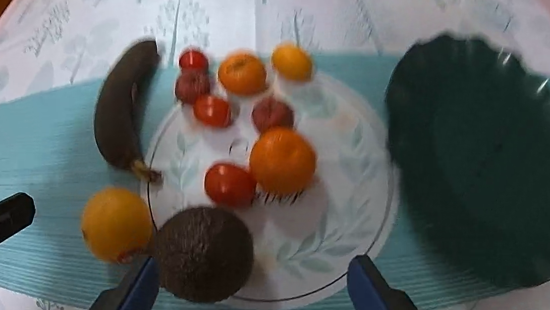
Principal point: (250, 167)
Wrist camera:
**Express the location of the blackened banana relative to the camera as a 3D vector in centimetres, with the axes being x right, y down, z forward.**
-11.1, -6.2, 24.2

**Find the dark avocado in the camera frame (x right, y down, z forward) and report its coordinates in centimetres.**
-2.6, 4.1, 15.8

